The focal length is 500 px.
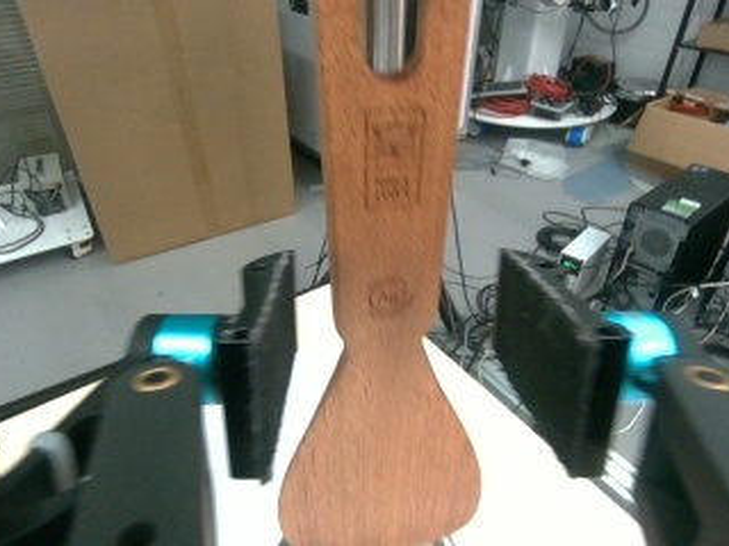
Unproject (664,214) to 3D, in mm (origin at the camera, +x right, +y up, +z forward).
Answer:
(791, 154, 1333)

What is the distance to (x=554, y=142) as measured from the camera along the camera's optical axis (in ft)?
8.404

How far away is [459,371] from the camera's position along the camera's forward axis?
53.3cm

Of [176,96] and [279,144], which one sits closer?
[176,96]

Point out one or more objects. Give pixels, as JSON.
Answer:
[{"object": "wooden spatula", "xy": [388, 342]}]

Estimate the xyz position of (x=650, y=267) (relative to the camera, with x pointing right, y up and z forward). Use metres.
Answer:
(0.803, 0.016, 1.418)

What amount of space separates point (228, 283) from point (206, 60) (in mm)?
721

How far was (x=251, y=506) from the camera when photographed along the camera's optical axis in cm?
40.0

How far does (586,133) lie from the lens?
8.413ft

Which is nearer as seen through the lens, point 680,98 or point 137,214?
point 137,214

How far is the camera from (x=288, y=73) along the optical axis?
6.930 feet

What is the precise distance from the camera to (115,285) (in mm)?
1648

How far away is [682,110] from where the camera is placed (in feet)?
7.331

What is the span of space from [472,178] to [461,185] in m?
0.090

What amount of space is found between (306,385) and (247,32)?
1.428m

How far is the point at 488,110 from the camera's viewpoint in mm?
2572

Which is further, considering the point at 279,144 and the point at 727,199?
the point at 279,144

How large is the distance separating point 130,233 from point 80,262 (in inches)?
9.07
